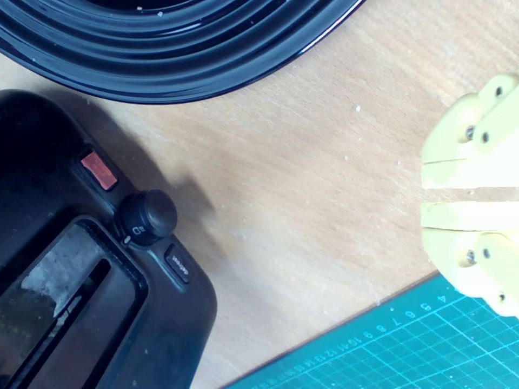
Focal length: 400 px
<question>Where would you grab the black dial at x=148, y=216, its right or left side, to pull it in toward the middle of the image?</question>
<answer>right</answer>
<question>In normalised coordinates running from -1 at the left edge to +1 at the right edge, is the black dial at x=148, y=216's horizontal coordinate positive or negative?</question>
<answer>negative</answer>
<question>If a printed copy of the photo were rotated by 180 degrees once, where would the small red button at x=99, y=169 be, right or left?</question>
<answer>right</answer>
